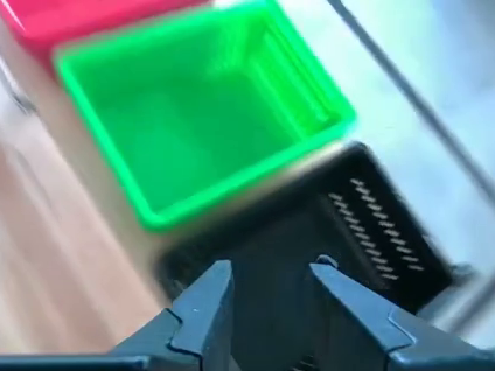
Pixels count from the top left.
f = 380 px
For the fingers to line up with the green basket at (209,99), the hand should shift 1.3 inches left.
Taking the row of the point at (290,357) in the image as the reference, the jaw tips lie above it.
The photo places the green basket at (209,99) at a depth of 12.4 inches.
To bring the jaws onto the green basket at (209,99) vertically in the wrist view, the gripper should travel 1.3 inches up.
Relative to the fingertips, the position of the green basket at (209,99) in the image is higher.
